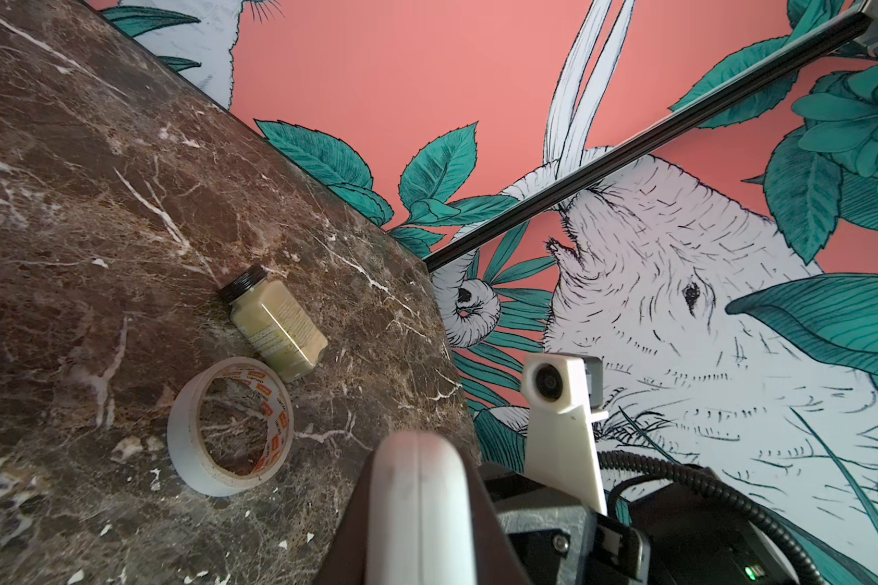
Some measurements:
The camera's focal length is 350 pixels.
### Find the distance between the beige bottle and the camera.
around 31.6 cm

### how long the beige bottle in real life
around 10.4 cm

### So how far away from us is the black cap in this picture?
around 32.1 cm

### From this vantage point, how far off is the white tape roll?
around 23.5 cm

